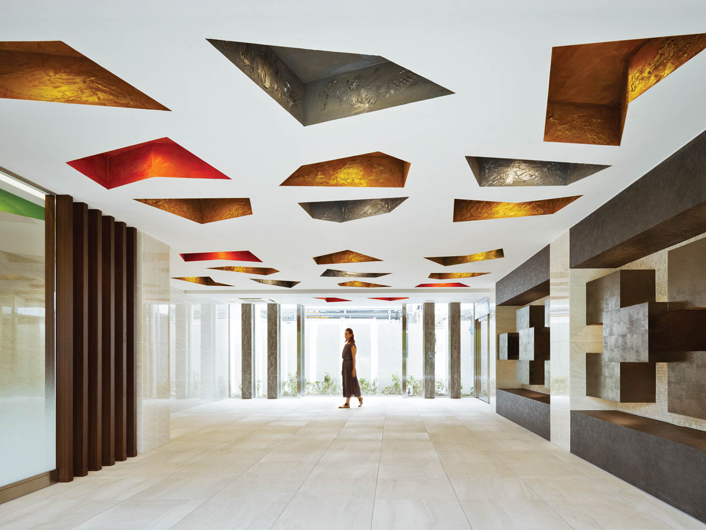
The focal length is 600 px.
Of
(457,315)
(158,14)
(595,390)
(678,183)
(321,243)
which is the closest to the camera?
(158,14)

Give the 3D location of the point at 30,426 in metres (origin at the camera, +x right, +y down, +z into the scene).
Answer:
(-2.77, 1.38, 5.19)

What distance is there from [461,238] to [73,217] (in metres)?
4.42

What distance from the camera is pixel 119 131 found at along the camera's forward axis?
13.1 feet

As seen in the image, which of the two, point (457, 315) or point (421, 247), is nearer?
point (421, 247)

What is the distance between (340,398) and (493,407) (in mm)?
4666

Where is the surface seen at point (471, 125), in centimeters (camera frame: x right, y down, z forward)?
(76, -90, 383)

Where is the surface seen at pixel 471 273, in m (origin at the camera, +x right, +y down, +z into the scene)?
(2.28, 0.17, 11.44)

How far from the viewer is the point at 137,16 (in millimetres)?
2583

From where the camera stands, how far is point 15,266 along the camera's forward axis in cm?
511

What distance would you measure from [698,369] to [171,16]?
4.60 metres

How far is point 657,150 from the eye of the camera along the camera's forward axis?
4.22 meters

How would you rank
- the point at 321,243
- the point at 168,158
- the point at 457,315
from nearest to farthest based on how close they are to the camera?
the point at 168,158 → the point at 321,243 → the point at 457,315

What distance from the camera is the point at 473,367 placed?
16680 mm

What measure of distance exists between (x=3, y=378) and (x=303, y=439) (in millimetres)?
4298

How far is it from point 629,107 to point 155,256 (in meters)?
6.01

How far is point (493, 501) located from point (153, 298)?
16.1ft

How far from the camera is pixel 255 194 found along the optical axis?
5.57 m

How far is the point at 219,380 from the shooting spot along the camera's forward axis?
1658cm

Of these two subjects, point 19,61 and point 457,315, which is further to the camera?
point 457,315

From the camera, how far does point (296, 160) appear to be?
4589 mm

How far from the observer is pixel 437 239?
25.3 feet

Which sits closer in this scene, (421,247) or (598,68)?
(598,68)
